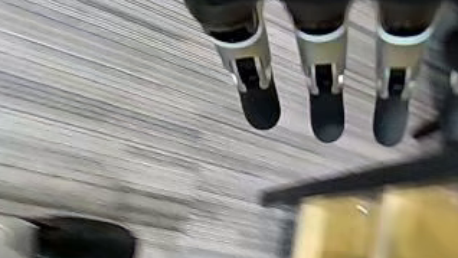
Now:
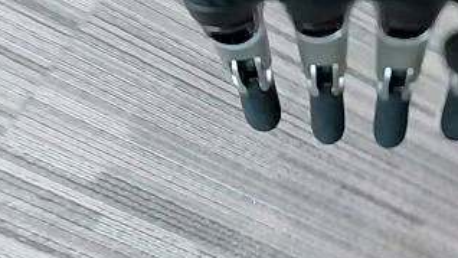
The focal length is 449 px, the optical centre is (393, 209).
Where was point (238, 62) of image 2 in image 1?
on the gripper
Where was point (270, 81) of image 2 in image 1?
on the gripper
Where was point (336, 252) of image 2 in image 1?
[84, 72]
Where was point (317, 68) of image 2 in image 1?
on the gripper
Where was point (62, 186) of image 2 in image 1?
out of view
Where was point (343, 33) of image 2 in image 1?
on the gripper
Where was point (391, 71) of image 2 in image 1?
on the gripper
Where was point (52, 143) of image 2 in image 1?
out of view
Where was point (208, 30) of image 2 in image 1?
on the gripper
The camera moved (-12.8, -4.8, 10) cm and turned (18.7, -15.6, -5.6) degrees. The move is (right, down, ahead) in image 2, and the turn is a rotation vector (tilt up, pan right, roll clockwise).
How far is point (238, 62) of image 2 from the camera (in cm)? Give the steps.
Match in image 1: it moves with the camera, so can't triangulate
Estimated depth ≈ 14.2 cm
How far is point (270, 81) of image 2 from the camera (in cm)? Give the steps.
Match in image 1: it moves with the camera, so can't triangulate
Estimated depth ≈ 15.8 cm
